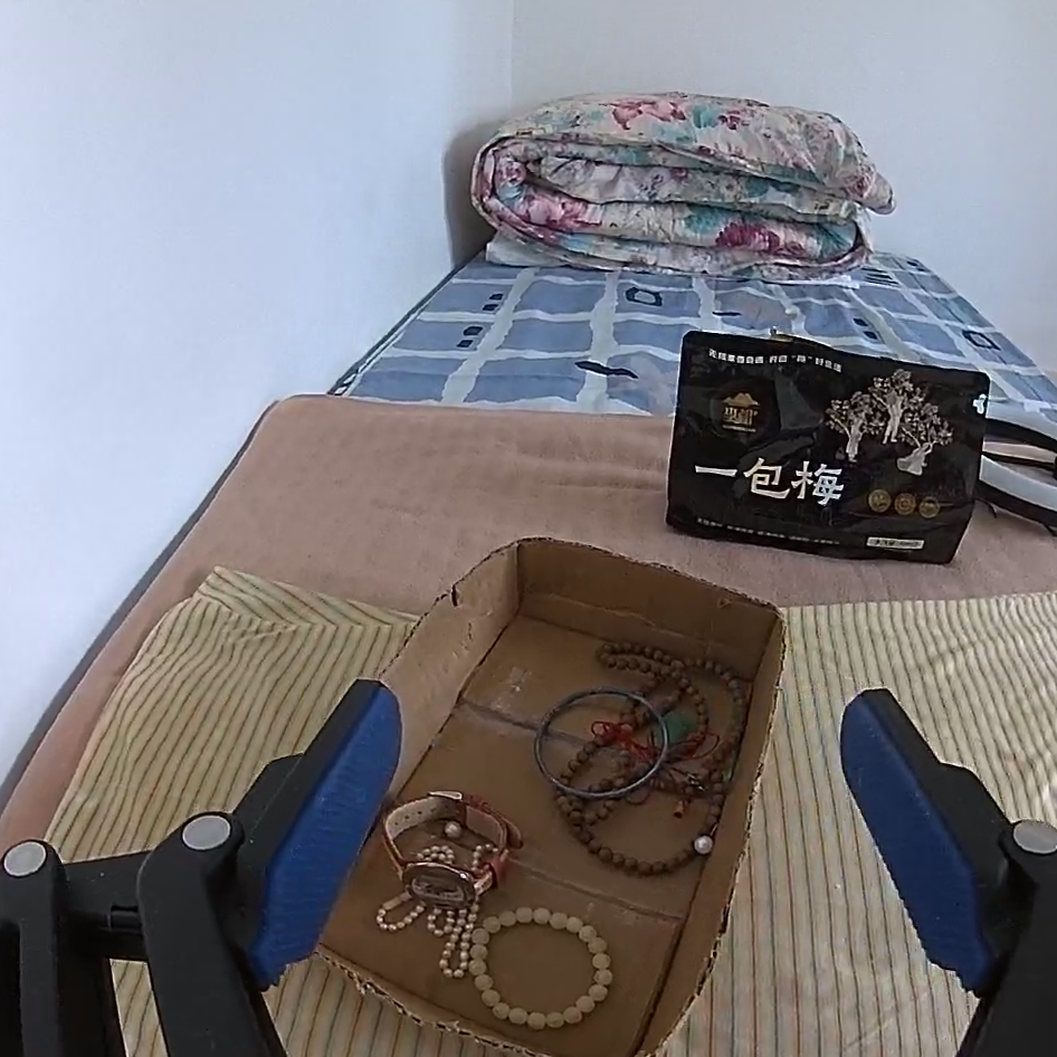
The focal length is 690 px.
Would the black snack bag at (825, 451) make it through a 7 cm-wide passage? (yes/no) No.
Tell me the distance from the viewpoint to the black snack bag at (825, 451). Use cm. ~49.2 cm.
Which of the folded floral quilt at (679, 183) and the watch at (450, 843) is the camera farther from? The folded floral quilt.
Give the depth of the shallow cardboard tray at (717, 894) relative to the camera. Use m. ~0.248 m.
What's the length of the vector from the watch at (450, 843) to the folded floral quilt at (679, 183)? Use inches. ~43.6 in.
